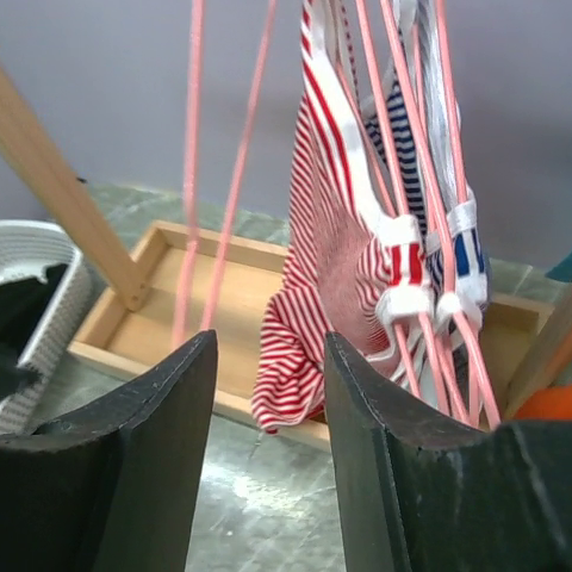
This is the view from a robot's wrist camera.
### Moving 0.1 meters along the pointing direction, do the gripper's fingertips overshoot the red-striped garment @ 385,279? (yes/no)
Yes

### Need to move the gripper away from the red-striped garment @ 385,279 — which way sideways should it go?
left

